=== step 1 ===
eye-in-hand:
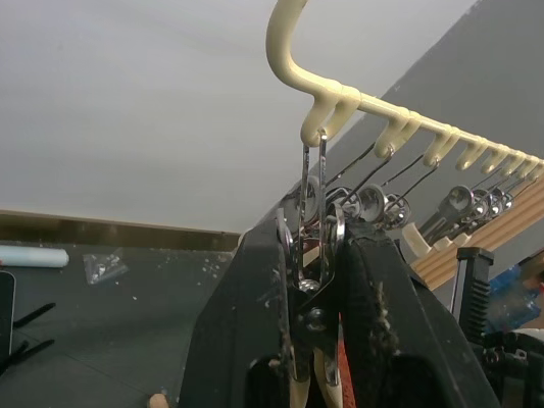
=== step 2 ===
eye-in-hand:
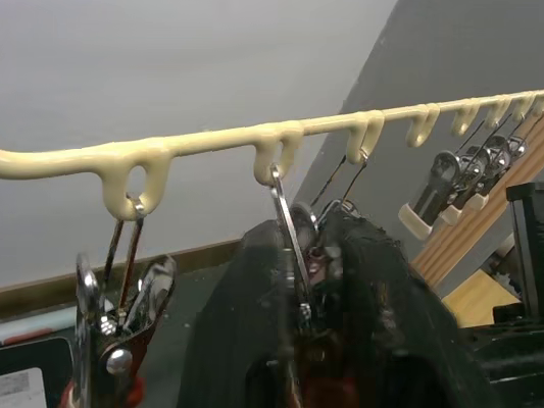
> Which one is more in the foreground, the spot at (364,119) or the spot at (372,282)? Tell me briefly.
The spot at (372,282) is closest.
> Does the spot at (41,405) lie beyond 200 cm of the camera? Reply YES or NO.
NO.
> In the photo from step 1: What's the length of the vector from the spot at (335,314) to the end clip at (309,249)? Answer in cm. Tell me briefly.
That's roughly 1.5 cm.
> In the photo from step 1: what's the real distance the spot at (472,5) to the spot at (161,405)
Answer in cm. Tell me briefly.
About 118.5 cm apart.
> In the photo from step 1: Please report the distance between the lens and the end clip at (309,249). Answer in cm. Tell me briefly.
The camera is 9.3 cm from the end clip at (309,249).
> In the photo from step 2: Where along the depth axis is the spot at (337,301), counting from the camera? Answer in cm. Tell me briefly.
Maybe 8.2 cm.
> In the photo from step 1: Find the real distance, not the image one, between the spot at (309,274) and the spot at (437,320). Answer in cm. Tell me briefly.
It's about 3.2 cm.
